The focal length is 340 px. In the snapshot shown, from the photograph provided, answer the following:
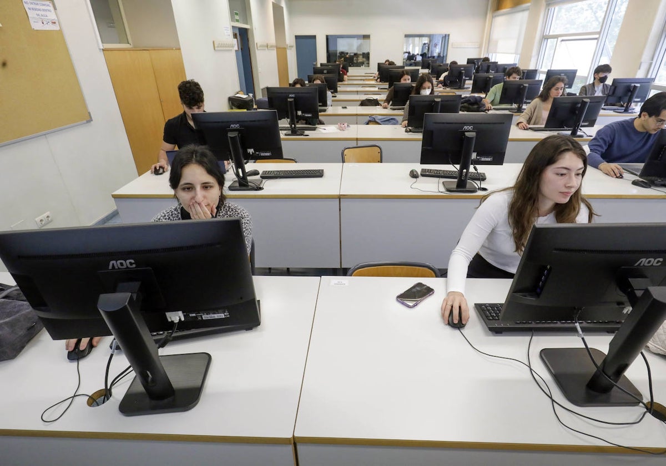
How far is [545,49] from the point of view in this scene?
847 centimetres

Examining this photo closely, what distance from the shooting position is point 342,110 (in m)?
4.95

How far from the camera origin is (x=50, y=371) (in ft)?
3.36

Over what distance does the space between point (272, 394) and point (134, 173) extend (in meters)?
3.79

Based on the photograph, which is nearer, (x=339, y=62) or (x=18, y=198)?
(x=18, y=198)

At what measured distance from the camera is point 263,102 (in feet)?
16.5

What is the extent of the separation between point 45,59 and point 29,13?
31cm

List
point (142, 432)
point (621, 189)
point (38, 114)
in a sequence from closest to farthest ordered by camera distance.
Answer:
point (142, 432), point (621, 189), point (38, 114)

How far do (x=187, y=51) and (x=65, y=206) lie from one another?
277 cm

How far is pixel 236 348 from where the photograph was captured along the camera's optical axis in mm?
1094

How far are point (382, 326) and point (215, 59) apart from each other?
573cm

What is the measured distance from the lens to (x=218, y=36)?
5.57m

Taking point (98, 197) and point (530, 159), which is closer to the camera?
point (530, 159)

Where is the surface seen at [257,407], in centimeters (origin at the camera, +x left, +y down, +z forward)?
(20, 47, 90)

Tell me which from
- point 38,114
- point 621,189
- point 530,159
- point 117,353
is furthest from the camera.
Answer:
point 38,114

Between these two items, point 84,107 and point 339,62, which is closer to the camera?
point 84,107

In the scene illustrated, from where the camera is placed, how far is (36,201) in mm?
2680

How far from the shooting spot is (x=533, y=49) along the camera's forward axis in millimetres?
8641

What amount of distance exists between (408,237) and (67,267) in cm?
193

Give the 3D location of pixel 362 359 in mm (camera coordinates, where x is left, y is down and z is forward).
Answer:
(-91, 387, 1032)

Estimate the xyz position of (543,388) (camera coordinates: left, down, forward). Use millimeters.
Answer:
(-582, 431, 937)

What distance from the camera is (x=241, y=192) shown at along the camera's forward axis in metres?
2.28

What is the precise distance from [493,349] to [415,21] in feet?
41.9
